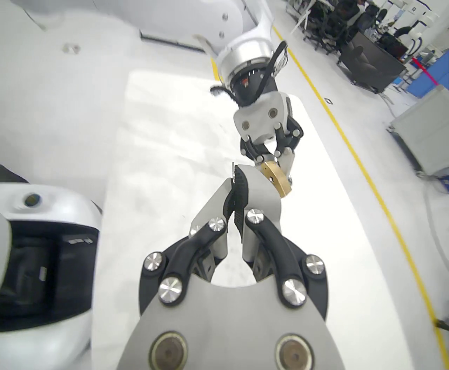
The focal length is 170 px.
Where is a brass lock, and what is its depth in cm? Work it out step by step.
Location: (276, 179)
Opposite edges: (264, 161), (289, 192)
Apparent span = sqrt((289 - 264)^2 + (192 - 161)^2) = 40 px
Actual span: about 4.8 cm
Distance = focal length * actual span / apparent span = 170 * 4.8 / 40 = 20.4 cm
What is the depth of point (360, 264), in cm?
38.0
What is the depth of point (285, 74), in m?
2.472
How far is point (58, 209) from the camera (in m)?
0.583
